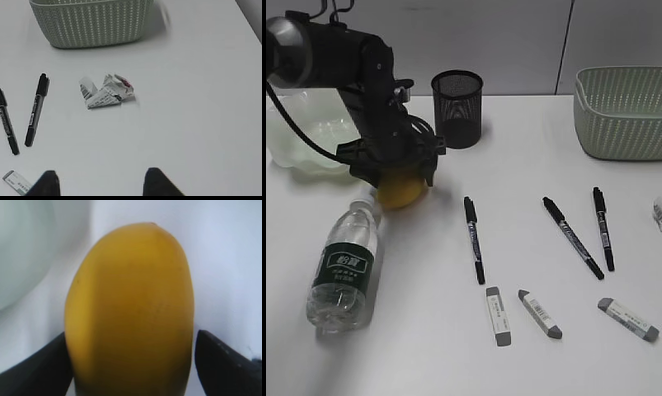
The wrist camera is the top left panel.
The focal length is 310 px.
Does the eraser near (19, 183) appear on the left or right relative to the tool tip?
left

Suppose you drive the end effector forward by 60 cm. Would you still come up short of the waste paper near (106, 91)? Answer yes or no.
no

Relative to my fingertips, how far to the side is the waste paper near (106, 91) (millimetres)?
right by 10 mm

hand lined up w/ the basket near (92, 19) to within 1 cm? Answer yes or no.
no

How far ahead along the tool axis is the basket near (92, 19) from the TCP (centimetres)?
40.6 cm

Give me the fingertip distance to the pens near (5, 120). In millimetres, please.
344 mm

